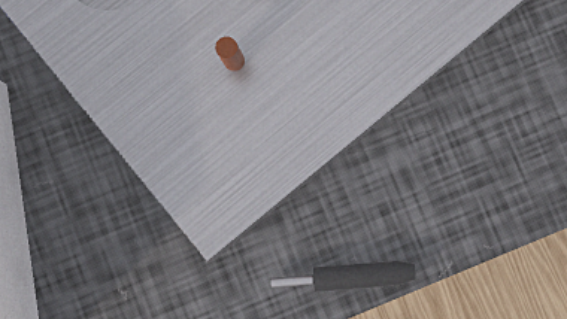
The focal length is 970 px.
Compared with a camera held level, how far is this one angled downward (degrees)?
81°
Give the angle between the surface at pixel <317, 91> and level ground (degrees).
0°
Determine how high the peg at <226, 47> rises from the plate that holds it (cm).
2 cm
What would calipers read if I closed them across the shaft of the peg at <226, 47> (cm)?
1 cm
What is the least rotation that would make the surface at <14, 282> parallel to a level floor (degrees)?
90°
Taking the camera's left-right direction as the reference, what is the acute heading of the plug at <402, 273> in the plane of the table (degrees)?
4°
